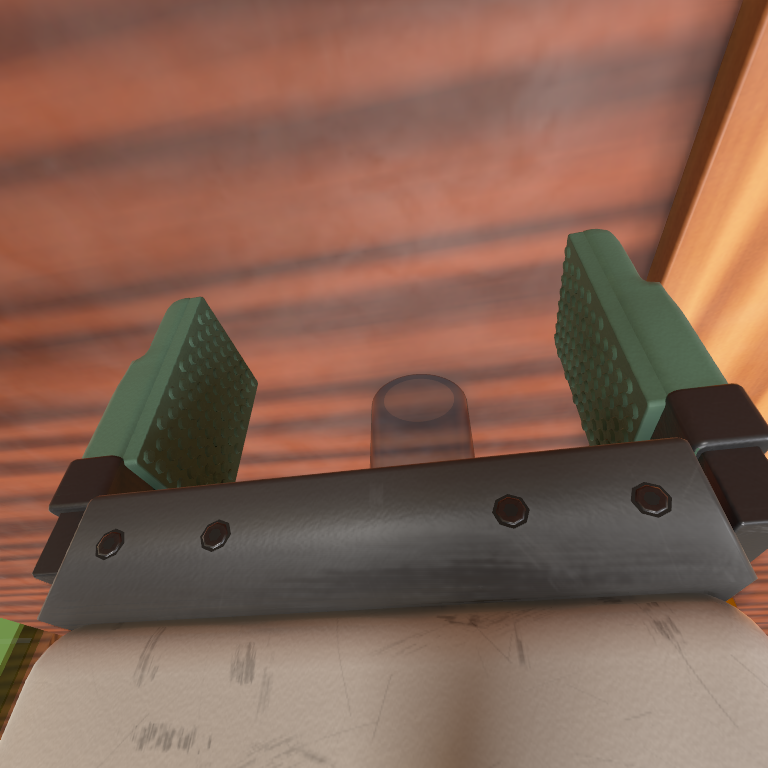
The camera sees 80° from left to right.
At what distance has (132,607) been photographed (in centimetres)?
6.3

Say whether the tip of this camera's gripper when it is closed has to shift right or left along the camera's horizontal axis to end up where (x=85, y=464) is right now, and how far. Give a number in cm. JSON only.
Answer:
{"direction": "left", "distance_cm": 6.0}

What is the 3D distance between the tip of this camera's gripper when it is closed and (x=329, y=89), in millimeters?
103

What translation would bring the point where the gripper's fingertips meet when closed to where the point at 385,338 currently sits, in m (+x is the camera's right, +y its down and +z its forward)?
(0.000, -0.009, 0.140)

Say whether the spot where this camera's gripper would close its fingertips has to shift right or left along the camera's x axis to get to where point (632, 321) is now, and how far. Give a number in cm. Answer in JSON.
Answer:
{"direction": "right", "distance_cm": 4.6}

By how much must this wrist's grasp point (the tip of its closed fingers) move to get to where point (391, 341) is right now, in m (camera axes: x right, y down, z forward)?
(0.003, -0.007, 0.142)

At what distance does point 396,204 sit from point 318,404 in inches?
6.24

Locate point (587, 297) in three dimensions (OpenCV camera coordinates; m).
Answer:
(0.044, -0.019, 0.098)

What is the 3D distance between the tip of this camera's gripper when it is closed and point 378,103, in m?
0.100

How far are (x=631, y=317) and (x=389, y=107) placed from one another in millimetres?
137

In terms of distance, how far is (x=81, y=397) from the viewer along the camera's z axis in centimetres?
31.6

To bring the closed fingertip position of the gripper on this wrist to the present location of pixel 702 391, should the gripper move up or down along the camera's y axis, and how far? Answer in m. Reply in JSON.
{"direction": "down", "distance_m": 0.020}

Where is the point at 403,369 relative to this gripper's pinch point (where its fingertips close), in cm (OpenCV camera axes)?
(1.1, 0.9, 16.1)

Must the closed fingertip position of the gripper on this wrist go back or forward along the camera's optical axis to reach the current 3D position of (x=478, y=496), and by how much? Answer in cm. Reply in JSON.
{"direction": "back", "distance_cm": 6.7}

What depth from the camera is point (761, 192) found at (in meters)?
0.184

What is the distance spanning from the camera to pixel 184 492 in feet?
0.242

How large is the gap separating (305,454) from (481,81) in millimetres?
285

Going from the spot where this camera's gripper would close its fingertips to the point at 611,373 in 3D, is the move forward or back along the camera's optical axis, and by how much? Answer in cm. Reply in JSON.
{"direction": "back", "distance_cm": 3.9}

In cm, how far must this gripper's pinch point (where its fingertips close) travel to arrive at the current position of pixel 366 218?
10.0

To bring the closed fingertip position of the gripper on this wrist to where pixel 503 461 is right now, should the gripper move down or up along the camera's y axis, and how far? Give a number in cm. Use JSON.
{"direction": "down", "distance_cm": 3.0}
